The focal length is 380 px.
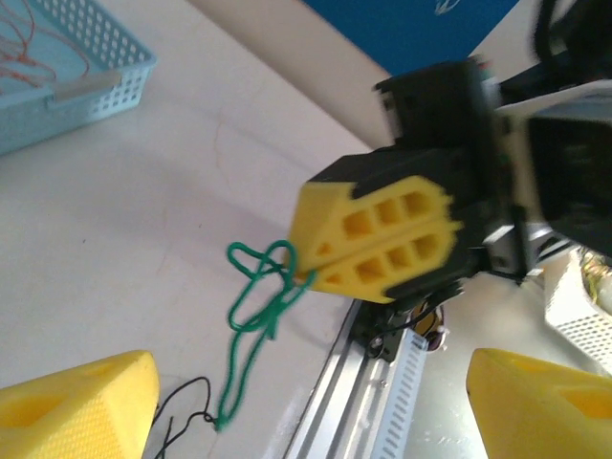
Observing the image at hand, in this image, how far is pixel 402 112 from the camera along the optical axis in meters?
0.168

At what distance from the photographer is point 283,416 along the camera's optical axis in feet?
1.288

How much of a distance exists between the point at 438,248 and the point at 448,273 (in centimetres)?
1.3

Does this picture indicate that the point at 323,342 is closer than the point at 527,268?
No

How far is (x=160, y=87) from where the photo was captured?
1.831 ft

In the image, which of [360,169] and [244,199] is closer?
[360,169]

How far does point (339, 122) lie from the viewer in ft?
2.522

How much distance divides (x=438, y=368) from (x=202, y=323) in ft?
1.118

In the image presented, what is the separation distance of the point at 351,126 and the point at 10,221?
587 millimetres

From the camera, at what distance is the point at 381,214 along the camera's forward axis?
14.3cm

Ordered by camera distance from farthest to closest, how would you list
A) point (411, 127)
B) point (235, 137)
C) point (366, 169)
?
point (235, 137) → point (411, 127) → point (366, 169)

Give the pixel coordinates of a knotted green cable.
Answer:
(253,306)

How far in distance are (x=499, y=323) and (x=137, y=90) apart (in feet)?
2.217

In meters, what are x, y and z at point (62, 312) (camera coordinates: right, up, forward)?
(-0.227, -0.077, 0.346)

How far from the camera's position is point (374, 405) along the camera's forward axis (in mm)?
448

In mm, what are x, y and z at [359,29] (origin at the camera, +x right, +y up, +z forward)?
(91, 347, 649)

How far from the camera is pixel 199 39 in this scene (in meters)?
0.669

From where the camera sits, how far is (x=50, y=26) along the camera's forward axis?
1.679 ft
